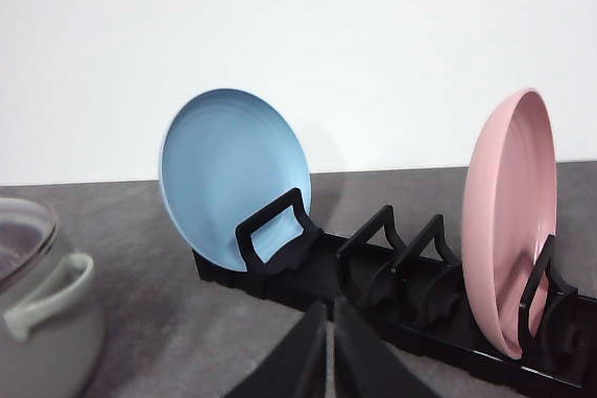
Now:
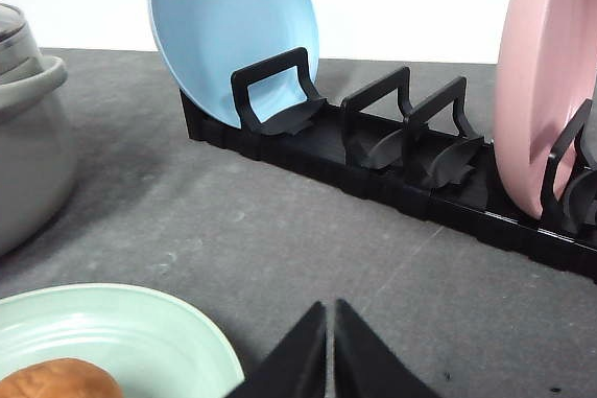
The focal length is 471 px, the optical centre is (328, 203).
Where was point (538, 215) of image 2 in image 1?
[517, 356]
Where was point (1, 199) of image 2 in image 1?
[44, 389]
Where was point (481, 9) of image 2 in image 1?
[452, 123]
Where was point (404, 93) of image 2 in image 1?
[390, 227]
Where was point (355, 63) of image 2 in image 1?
[344, 176]
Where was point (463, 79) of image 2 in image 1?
[440, 217]
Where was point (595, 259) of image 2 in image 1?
[574, 393]
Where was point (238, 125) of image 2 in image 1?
[244, 269]
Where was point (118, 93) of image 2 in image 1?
[130, 232]
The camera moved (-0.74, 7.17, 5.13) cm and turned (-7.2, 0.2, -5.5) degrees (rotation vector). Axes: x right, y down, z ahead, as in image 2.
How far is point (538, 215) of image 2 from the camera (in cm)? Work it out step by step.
Match in image 1: (517, 356)
Lens distortion: small
Corrected for the turn = (517, 356) rotated by (7.2, -0.2, 5.5) degrees = (497, 309)
Shift in y = 309 - 215 = 94 px
Pixels from centre = 309 - 203 = 106 px
Depth = (focal length * move down - pixels from centre * move ahead) / shift = (471 * 7.17 - 106 * 5.13) / 94 = (3377.07 - 543.78) / 94 = 2833.29 / 94 = 30.1 cm
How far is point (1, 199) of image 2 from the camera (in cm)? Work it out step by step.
Match in image 1: (44, 389)
Lens distortion: small
Corrected for the turn = (44, 389) rotated by (7.2, -0.2, 5.5) degrees = (39, 297)
Shift in y = 297 - 199 = 98 px
Pixels from centre = 297 - 203 = 94 px
Depth = (focal length * move down - pixels from centre * move ahead) / shift = (471 * 7.17 - 94 * 5.13) / 98 = (3377.07 - 482.22) / 98 = 2894.85 / 98 = 29.5 cm
